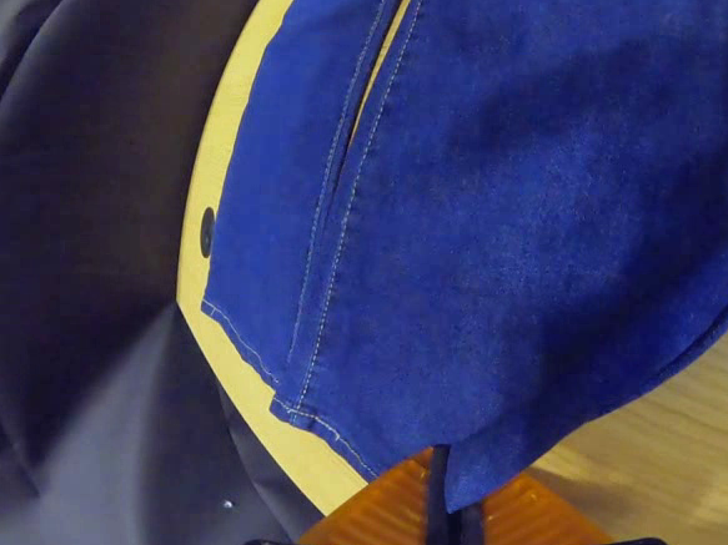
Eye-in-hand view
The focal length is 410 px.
- farther one between the point at (147, 381) and the point at (280, 187): the point at (147, 381)
- front-most of the point at (666, 400), the point at (284, 277): the point at (666, 400)
- the point at (251, 165) to the point at (257, 178) straight line: 22 mm
- the point at (636, 64) camera distance: 85 mm
- depth at the point at (257, 178): 293 mm
- distance from the point at (636, 64) to the point at (284, 277): 229 mm
